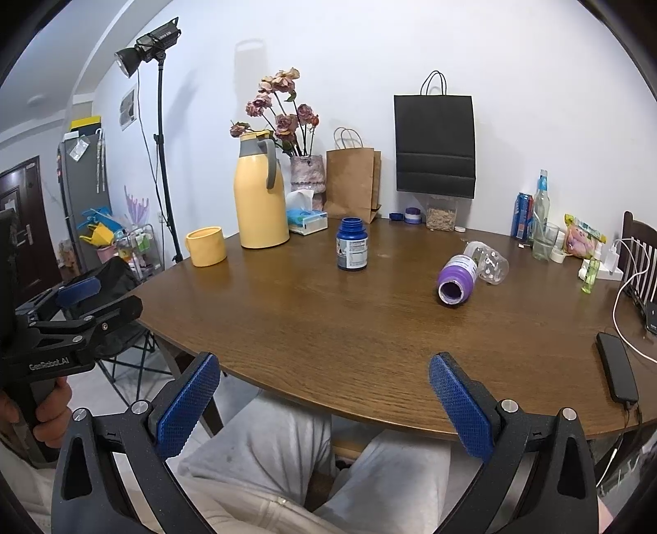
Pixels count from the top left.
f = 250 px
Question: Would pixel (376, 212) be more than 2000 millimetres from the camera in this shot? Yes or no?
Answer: no

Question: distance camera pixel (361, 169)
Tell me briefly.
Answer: Close to 799 millimetres.

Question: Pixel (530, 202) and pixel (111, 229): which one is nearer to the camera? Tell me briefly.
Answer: Pixel (530, 202), I think.

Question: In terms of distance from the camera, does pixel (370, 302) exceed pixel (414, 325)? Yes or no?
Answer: yes

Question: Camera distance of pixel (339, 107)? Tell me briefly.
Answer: Around 785 millimetres.

